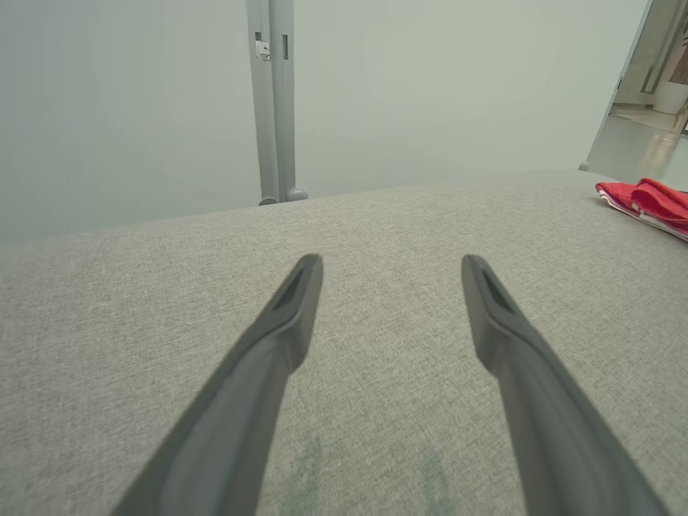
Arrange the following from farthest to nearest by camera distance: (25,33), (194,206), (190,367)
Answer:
(194,206) > (25,33) > (190,367)

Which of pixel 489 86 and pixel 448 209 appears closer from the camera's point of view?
pixel 448 209

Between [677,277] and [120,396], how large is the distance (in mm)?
396

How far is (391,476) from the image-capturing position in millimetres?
137

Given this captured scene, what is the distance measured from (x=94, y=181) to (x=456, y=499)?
24.06 inches

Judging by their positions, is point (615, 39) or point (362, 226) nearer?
point (362, 226)

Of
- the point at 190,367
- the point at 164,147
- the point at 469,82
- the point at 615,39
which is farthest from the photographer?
the point at 615,39

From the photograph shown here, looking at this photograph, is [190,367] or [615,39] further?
[615,39]

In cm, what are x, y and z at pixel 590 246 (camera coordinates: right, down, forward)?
(22.3, -1.0, 29.4)

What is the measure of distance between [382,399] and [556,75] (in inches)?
38.98

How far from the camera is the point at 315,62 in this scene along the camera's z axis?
0.588 metres

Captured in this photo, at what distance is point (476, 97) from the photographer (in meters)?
0.754

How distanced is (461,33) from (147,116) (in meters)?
0.589

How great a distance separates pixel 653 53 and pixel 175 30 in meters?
4.992

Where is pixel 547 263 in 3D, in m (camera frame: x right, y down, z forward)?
(0.164, 0.004, 0.266)

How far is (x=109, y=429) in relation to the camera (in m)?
0.151

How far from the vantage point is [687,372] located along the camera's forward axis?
7.20 inches

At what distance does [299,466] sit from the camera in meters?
0.140

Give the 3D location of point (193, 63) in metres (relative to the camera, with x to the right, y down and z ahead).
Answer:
(-0.216, -0.280, 0.510)

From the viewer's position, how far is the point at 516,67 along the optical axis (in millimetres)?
755

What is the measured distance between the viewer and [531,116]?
0.852m

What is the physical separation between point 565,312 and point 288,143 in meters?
0.546

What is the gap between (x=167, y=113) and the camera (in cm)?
53.1
